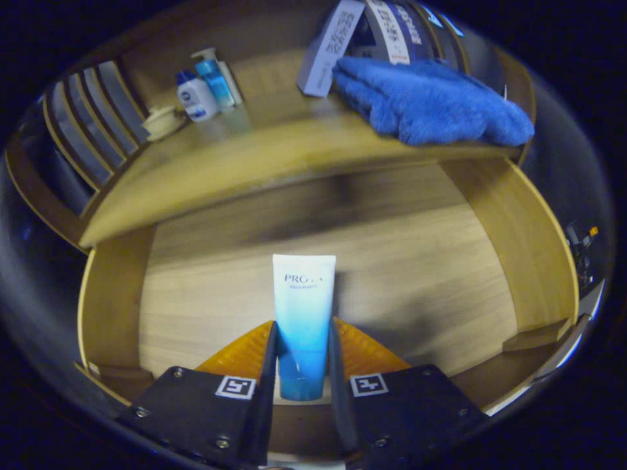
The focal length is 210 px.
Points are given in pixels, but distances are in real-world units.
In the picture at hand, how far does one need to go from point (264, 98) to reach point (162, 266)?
362 mm

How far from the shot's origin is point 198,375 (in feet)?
0.18

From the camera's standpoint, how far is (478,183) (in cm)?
19.9

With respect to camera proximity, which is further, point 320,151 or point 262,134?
point 262,134

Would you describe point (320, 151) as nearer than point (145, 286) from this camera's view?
Yes

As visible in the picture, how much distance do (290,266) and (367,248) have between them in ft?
0.40

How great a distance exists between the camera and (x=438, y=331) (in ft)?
0.50

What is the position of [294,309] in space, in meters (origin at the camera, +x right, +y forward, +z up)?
(-0.011, 0.116, -0.049)

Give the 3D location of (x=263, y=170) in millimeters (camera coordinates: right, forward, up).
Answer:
(-35, 141, 52)

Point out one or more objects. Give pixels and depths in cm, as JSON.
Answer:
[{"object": "open drawer", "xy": [443, 274], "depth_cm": 18.7}, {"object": "tube", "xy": [303, 320], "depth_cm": 11.5}]

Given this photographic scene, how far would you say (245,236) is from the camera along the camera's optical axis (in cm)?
25.2

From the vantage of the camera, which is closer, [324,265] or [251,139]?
[324,265]

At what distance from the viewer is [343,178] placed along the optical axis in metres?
0.29

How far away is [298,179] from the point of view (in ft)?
0.47

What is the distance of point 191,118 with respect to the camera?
11.08 inches

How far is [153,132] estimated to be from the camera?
0.856 feet

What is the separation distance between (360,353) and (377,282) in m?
0.12

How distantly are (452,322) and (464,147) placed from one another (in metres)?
0.18
